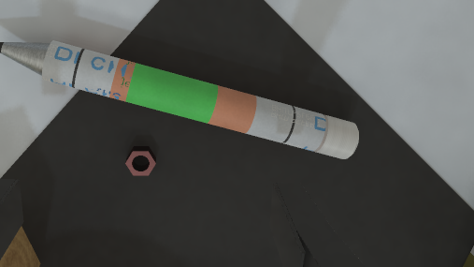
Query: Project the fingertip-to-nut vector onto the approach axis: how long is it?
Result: Roughly 33 millimetres ahead of the tips.
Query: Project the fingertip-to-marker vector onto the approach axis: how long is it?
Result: Roughly 23 millimetres ahead of the tips.
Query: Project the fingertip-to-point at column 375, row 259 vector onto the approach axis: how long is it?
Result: Roughly 38 millimetres ahead of the tips.
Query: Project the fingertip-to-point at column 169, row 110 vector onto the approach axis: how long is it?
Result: Roughly 24 millimetres ahead of the tips.
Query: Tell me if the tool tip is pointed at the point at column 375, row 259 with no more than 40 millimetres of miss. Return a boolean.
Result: false
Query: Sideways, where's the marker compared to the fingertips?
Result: 11 millimetres to the right, roughly.
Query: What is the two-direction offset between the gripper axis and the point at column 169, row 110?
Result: 6 millimetres to the right and 21 millimetres up should do it.
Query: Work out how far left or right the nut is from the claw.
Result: Roughly 6 millimetres to the left.
